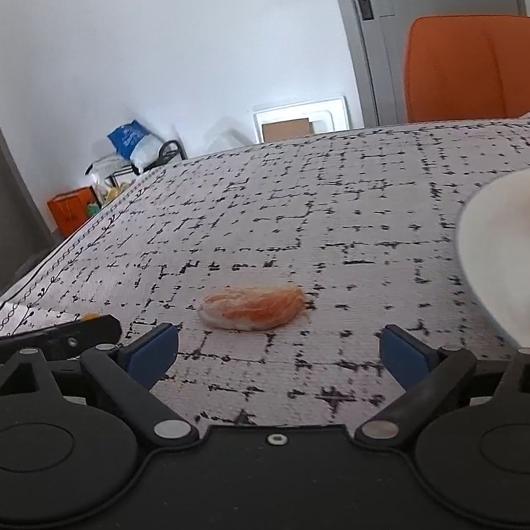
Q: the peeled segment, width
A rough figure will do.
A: Roughly 26 millimeters.
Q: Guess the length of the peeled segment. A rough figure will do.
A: Roughly 66 millimeters.
